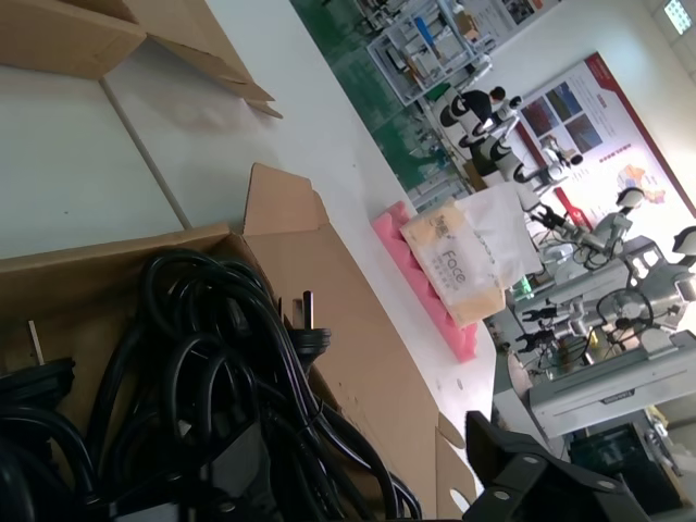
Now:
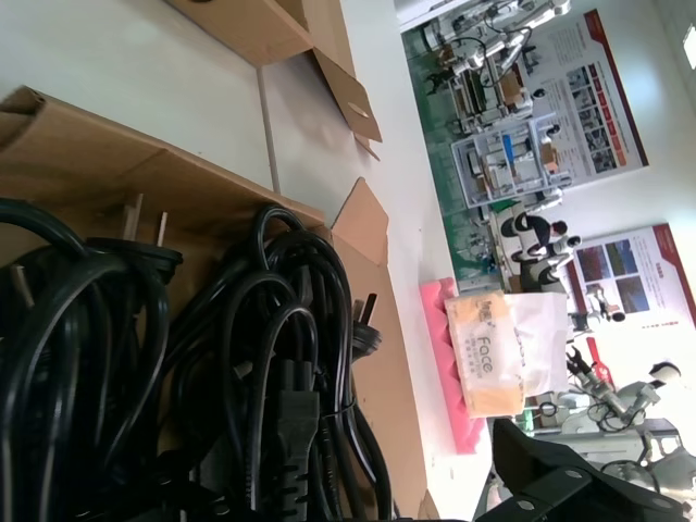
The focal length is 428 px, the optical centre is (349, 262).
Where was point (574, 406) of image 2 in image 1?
[560, 256]
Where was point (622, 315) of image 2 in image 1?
[580, 157]
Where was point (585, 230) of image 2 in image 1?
[523, 86]
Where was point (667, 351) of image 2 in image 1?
[628, 175]
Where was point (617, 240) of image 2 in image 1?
[555, 86]
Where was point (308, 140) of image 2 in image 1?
[192, 133]
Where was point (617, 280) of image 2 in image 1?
[565, 124]
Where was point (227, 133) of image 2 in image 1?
[91, 173]
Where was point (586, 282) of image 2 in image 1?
[538, 137]
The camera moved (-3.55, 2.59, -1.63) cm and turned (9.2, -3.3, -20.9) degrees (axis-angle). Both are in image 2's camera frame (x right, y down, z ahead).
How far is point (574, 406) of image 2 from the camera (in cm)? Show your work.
In image 1: (560, 256)
Lens distortion: small
Corrected for the turn = (560, 256) rotated by (-9.2, 3.3, 20.9) degrees = (572, 410)
Disparity in y = 410 − 406 = 4 px, too small to triangulate
Depth ≈ 364.7 cm
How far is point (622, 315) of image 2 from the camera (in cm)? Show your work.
In image 1: (580, 157)
Lens distortion: small
Corrected for the turn = (580, 157) rotated by (-9.2, 3.3, 20.9) degrees = (620, 319)
Disparity in y = 319 − 315 = 4 px, too small to triangulate
Depth ≈ 473.9 cm
